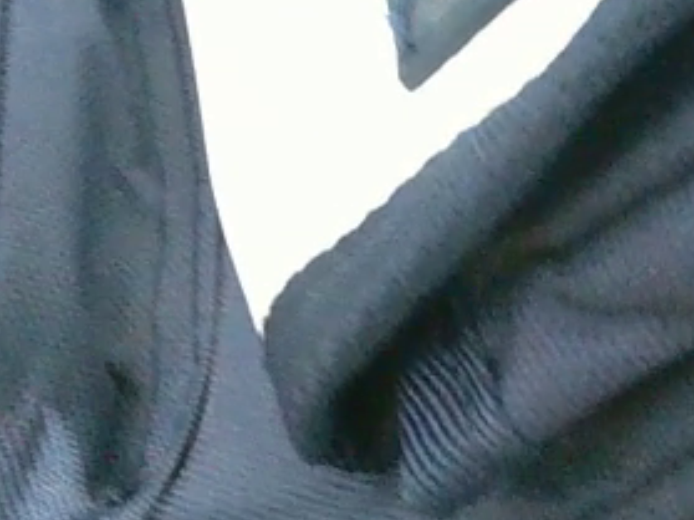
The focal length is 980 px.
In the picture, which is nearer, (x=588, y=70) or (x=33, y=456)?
(x=588, y=70)

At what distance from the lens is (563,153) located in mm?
63

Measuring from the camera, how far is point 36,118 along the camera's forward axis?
113 millimetres

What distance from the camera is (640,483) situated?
0.071m

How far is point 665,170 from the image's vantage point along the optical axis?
0.196 feet

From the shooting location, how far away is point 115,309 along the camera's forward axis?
11.1 cm

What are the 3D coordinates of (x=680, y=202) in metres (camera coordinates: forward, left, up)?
(0.059, -0.021, 0.004)

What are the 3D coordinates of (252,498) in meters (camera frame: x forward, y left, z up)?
(0.095, 0.009, -0.023)

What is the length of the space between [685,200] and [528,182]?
10 mm

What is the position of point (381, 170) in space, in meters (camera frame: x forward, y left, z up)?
(0.074, -0.003, 0.007)

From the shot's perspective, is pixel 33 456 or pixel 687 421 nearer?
pixel 687 421

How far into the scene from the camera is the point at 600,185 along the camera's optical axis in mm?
63

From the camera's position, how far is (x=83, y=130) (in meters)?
0.113

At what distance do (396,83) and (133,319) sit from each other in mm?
50

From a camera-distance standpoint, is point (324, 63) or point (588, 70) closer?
point (588, 70)

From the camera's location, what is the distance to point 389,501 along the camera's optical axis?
8.3cm

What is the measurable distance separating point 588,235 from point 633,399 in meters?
0.013

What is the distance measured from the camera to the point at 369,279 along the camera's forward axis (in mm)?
72

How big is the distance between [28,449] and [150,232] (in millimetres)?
26
